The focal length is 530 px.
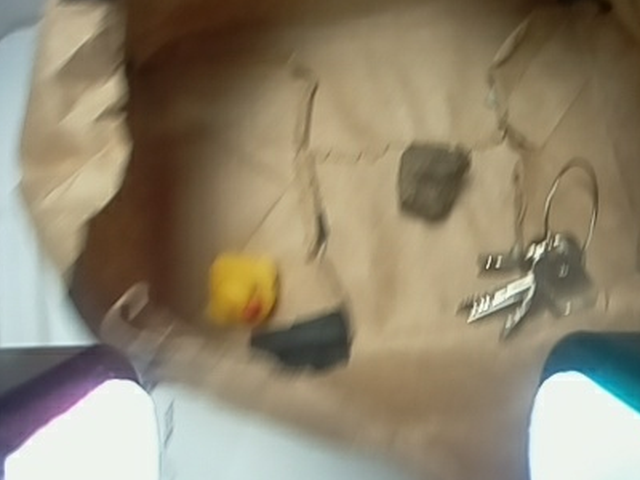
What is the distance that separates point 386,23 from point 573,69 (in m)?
0.10

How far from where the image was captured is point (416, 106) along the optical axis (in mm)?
273

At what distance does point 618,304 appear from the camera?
24.0 centimetres

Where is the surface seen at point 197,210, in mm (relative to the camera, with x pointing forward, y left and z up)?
(272, 63, 15)

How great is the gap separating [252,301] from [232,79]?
0.392 feet

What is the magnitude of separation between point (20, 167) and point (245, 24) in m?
0.15

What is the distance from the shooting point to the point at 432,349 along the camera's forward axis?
25.6 centimetres

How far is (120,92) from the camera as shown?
6.98 inches

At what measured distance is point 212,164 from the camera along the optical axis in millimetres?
274

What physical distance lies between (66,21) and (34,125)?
0.129ft

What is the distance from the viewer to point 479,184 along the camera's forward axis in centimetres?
26.7

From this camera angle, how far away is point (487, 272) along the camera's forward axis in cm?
26.2

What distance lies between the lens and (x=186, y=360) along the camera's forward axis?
5.68 inches

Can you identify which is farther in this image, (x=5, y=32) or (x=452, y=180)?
(x=5, y=32)

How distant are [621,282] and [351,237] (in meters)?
0.13

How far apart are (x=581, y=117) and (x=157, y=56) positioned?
22.6cm

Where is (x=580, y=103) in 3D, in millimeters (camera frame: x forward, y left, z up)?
(264, -135, 70)

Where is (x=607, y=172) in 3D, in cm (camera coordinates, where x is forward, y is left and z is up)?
(26.1, -14.6, 3.4)

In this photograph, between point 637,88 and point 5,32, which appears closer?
point 637,88

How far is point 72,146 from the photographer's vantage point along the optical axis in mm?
170
